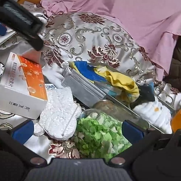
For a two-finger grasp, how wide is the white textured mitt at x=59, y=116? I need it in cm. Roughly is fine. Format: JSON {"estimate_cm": 5}
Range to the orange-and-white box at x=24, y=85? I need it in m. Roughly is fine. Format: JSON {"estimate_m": 0.20}
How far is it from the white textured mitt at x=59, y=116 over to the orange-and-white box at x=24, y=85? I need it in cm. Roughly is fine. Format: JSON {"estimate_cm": 7}
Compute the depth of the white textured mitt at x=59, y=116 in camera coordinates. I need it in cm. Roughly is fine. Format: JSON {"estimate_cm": 20}
